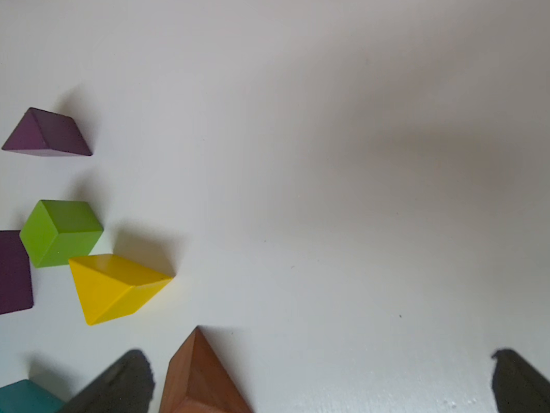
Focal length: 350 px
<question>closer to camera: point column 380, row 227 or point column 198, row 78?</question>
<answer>Point column 380, row 227.</answer>
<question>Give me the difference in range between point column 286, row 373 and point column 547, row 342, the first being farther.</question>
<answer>55 mm.</answer>
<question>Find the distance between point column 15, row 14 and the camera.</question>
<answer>336 mm.</answer>
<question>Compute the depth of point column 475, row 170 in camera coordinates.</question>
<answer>147 mm.</answer>
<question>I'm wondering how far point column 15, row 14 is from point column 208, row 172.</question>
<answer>271 mm.</answer>
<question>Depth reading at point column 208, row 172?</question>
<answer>219 mm.</answer>
